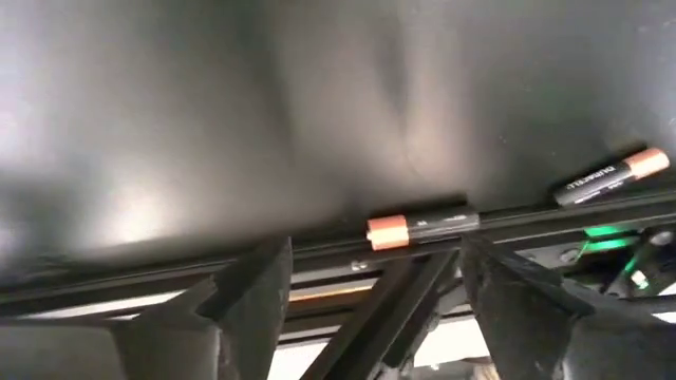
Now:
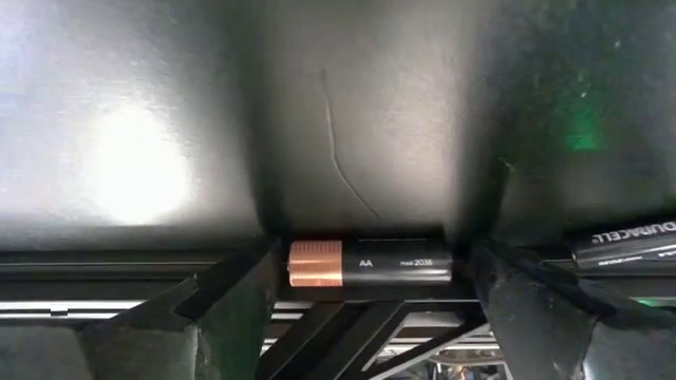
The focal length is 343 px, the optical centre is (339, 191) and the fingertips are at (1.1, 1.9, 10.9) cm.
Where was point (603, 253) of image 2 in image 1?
[576, 195]
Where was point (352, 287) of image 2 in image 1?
[415, 244]
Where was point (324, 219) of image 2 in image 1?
[391, 197]
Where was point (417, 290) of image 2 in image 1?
[459, 242]
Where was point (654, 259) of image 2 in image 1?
[607, 191]
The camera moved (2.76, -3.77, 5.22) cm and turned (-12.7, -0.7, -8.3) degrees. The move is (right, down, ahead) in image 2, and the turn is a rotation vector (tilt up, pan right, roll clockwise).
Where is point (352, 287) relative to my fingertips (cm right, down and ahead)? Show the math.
In image 1: (415, 244)
Lens distortion: small
With the camera's turn undone = (415, 244) rotated by (12.7, 0.7, 8.3) degrees = (416, 178)
Shift in y = 178 - 287 = -109 px
Pixels from centre = 178 - 191 = -13 px
Depth = (focal length * move down - pixels from centre * move ahead) / shift = (343 * (-3.77) - (-13) * 5.22) / (-109) = (-1293.11 - (-67.86)) / (-109) = -1225.25 / (-109) = 11.2 cm
Right of the camera = (x - centre x) * depth / focal length = (352 - 339) * 11.2 / 343 = 0.4 cm
Down from the camera = (y - centre y) * depth / focal length = (287 - 191) * 11.2 / 343 = 3.1 cm
From the fingertips = (right, down, depth) - fingertips = (0.4, 3.1, 11.2) - (1.1, 1.9, 10.9) = (-0.7, 1.2, 0.3) cm
Between the fingers? maybe
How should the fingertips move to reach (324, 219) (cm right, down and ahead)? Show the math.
In image 1: (391, 197)
Lens distortion: small
With the camera's turn undone = (391, 197) rotated by (12.7, 0.7, 8.3) degrees = (400, 128)
Shift in y = 128 - 219 = -91 px
Pixels from centre = 128 - 191 = -63 px
Depth = (focal length * move down - pixels from centre * move ahead) / shift = (343 * (-3.77) - (-63) * 5.22) / (-91) = (-1293.11 - (-328.86)) / (-91) = -964.25 / (-91) = 10.6 cm
Right of the camera = (x - centre x) * depth / focal length = (324 - 339) * 10.6 / 343 = -0.5 cm
Down from the camera = (y - centre y) * depth / focal length = (219 - 191) * 10.6 / 343 = 0.9 cm
From the fingertips = (right, down, depth) - fingertips = (-0.5, 0.9, 10.6) - (1.1, 1.9, 10.9) = (-1.6, -1.0, -0.3) cm
Between the fingers? maybe
